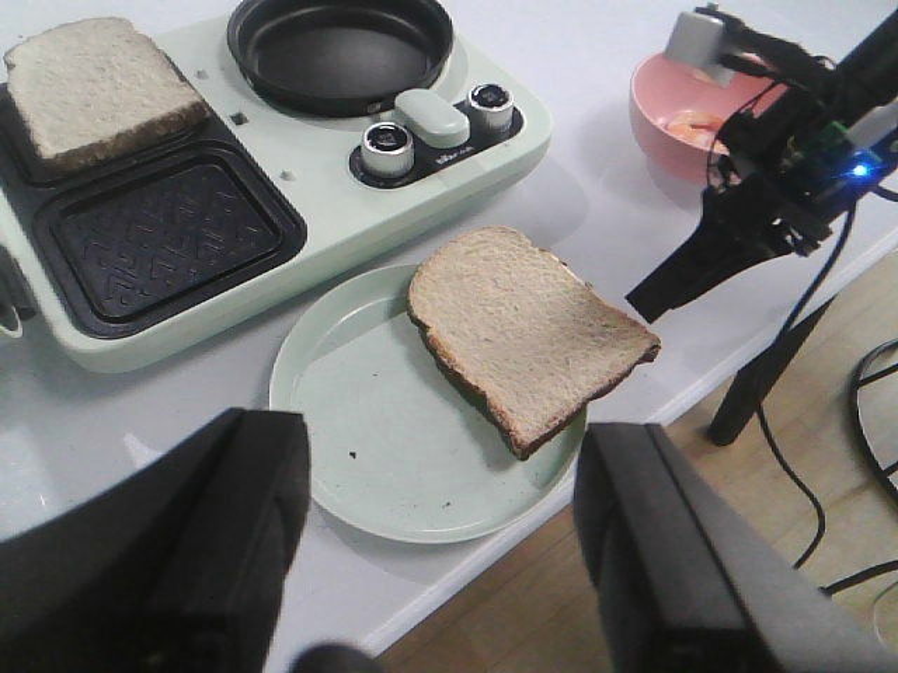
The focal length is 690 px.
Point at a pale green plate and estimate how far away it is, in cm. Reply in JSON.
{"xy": [413, 466], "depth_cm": 39.2}
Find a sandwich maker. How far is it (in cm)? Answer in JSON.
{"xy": [142, 253], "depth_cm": 41.0}
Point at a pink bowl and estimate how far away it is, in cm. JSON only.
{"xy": [678, 108], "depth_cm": 57.8}
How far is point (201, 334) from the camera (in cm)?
40.1
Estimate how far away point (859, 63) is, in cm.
29.8
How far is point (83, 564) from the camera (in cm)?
7.1
